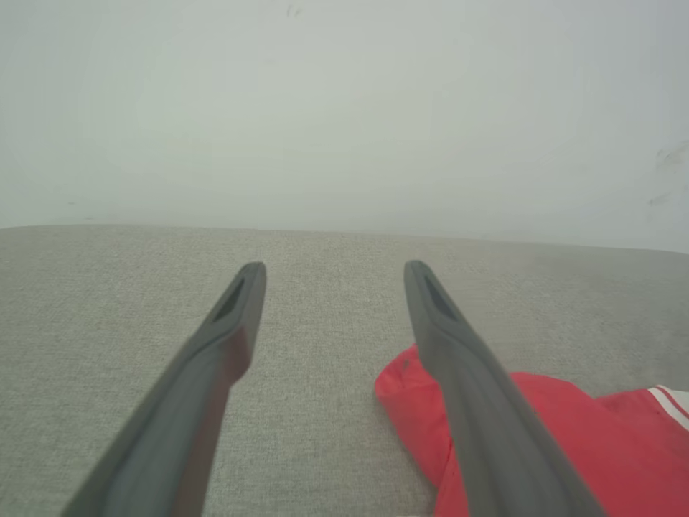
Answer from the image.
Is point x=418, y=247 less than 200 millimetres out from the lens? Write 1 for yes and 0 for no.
0
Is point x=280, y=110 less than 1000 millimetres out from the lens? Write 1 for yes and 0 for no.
1
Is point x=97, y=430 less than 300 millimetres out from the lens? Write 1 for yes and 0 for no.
1
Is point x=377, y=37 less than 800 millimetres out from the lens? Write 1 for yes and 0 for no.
1
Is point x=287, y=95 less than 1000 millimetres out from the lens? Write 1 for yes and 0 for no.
1
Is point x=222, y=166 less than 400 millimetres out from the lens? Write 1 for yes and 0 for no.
0
